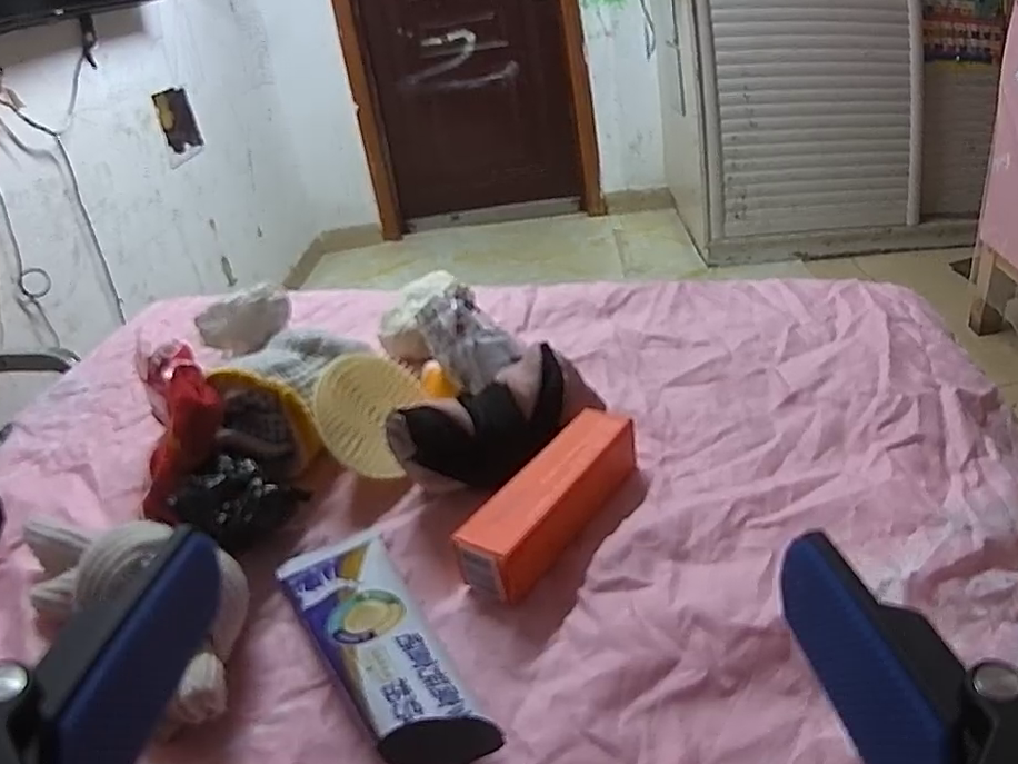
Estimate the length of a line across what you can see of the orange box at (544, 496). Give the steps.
Physical span ≈ 3.1 cm
Opposite edges: (519, 472), (579, 531)
Span in the image = √((579 − 519)² + (531 − 472)²) = 84 px
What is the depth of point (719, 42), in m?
1.749
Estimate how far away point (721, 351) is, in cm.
33.6
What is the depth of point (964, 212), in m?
1.969
